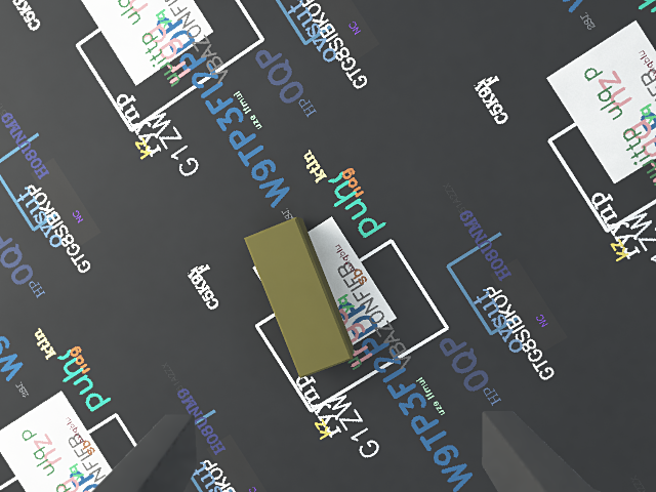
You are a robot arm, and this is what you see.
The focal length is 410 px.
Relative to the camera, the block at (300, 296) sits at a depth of 23.7 cm.
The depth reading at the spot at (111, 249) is 27.5 cm.
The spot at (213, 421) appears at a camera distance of 27.5 cm.
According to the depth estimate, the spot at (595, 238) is 25.6 cm from the camera.
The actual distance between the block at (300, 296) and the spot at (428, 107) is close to 14.4 cm.
